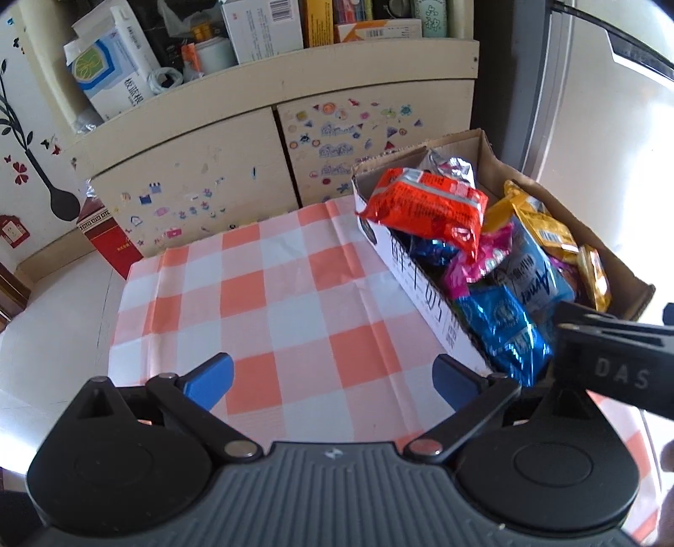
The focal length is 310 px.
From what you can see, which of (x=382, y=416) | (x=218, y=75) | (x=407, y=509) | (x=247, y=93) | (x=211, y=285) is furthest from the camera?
(x=211, y=285)

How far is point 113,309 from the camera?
2.411 feet

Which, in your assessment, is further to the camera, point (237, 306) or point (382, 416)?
point (237, 306)

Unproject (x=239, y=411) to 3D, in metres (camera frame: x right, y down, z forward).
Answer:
(-0.087, 0.119, 0.263)

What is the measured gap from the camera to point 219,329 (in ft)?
1.053

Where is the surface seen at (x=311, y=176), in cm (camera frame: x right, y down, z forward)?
(-3.0, -14.2, 40.5)

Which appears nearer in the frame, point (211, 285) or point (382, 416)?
point (382, 416)

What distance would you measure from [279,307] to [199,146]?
0.216 metres

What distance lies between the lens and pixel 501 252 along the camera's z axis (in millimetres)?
224

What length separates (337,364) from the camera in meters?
0.280

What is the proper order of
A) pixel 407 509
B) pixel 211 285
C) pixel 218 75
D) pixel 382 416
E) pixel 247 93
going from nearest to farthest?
1. pixel 407 509
2. pixel 382 416
3. pixel 218 75
4. pixel 247 93
5. pixel 211 285

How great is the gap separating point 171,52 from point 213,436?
0.441m

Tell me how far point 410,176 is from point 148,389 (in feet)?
0.812

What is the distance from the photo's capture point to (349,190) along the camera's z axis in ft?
1.436

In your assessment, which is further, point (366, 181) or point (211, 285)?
point (211, 285)

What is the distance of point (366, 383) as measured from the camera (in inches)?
10.46

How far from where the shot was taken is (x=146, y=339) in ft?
1.051

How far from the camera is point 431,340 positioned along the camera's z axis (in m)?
0.279

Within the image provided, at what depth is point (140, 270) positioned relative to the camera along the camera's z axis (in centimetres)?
40.8

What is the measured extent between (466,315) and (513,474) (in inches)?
7.12

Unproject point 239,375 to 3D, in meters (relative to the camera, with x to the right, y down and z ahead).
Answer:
(-0.091, 0.089, 0.286)

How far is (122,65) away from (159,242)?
10.65 inches

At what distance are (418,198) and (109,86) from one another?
14.62 inches
